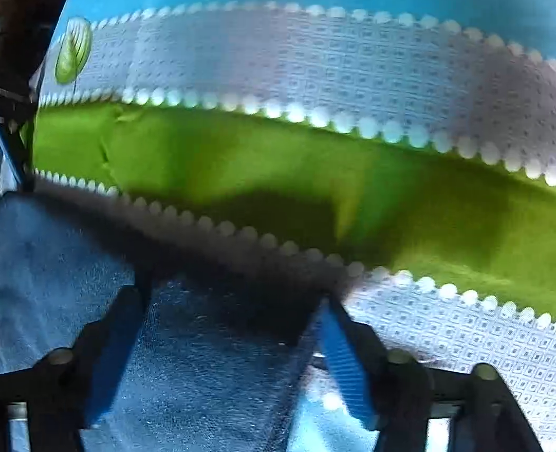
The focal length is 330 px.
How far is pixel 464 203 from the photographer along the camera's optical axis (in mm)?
103

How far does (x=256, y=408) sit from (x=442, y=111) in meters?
0.13

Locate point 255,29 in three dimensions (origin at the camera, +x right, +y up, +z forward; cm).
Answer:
(-0.7, 8.5, 12.3)

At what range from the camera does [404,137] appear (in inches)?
4.31

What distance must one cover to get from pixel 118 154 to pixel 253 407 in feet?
0.46

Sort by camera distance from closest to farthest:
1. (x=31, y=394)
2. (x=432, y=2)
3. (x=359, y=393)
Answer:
1. (x=31, y=394)
2. (x=359, y=393)
3. (x=432, y=2)

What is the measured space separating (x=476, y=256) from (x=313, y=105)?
0.08m

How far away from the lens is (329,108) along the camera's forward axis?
118mm

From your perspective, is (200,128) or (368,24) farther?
(200,128)

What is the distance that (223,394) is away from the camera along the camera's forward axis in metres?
0.12

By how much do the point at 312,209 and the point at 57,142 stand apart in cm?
16.9

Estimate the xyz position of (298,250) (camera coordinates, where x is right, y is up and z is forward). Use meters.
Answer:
(0.008, -0.009, 0.128)

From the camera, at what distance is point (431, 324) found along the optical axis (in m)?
0.11

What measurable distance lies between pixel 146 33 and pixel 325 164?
0.12 metres

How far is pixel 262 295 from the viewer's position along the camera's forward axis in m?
0.13

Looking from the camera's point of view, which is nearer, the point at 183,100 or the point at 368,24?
the point at 368,24

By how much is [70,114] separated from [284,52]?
0.458 feet

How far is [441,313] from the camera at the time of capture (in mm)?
108

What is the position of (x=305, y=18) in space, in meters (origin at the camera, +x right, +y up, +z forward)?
(0.015, 0.085, 0.115)

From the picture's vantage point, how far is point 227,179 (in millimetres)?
135

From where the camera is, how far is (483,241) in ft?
0.33

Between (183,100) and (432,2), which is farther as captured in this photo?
(183,100)

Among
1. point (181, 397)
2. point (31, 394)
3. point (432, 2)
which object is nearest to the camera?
point (31, 394)
